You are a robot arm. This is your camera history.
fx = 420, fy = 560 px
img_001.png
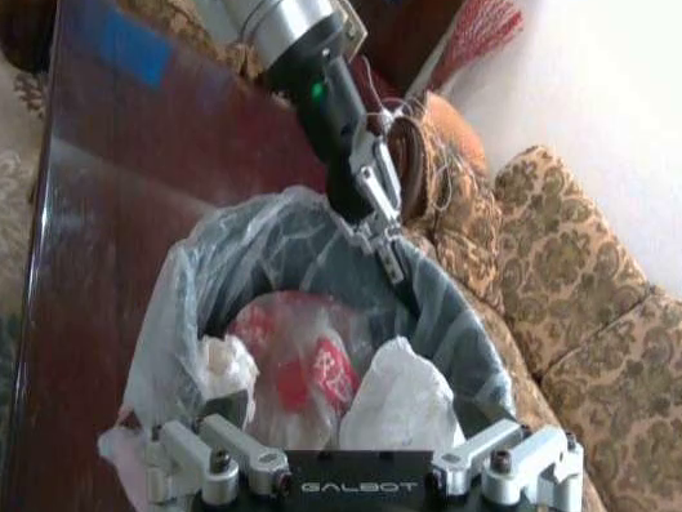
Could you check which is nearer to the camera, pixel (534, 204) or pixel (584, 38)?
Pixel (534, 204)
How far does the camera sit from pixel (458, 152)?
2.06 m
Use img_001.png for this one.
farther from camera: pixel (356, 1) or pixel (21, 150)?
Pixel (356, 1)
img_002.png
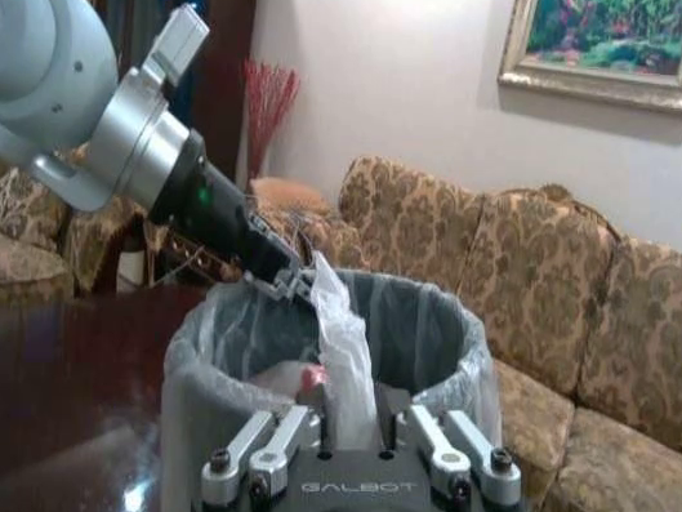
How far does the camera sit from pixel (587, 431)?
1.46 m
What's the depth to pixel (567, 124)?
2.02 m
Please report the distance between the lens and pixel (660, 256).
1.61 m
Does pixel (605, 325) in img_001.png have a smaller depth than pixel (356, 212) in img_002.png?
Yep
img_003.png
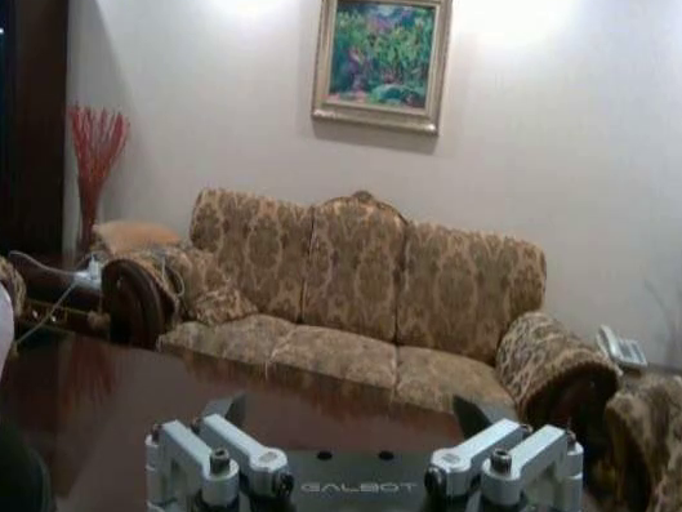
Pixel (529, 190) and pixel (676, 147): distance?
0.79 m
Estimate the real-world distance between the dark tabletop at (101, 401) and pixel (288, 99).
1.95 m
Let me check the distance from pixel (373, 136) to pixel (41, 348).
1.96 m
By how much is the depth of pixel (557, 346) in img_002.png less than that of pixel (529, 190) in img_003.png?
0.83 m
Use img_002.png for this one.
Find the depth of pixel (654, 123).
1.85 m
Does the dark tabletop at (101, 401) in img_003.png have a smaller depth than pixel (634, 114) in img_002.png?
Yep
